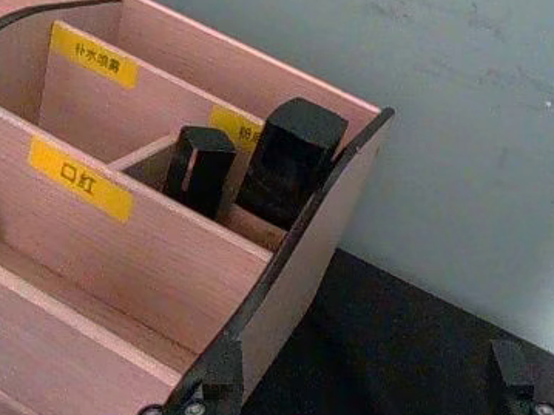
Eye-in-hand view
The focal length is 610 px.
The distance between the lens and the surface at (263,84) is 32.4 centimetres.
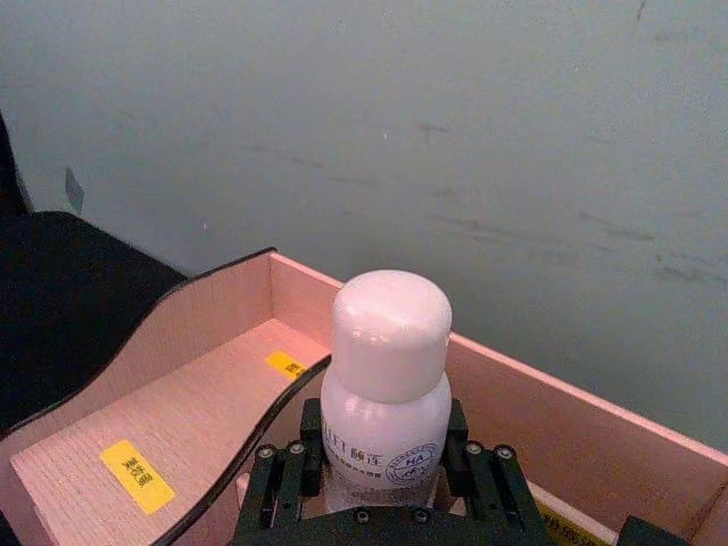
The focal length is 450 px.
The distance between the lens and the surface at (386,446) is 12.5 centimetres.
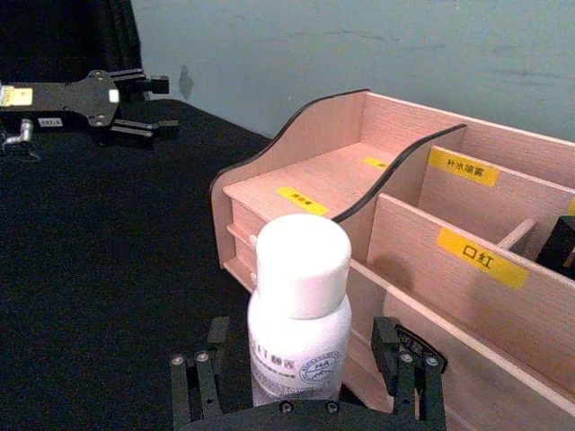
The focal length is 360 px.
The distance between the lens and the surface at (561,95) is 30.6 centimetres.
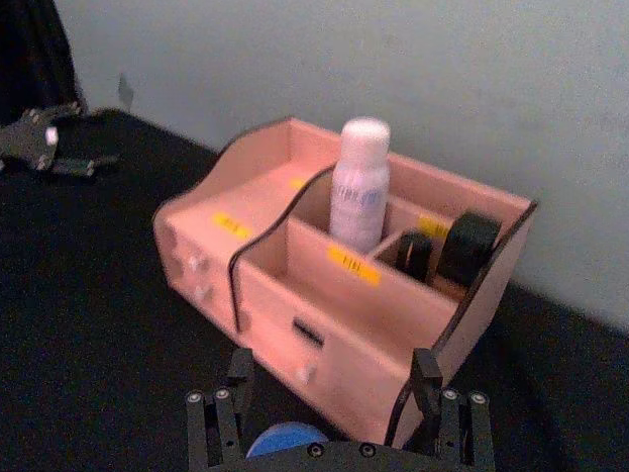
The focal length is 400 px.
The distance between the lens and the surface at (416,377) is 15.2 centimetres.
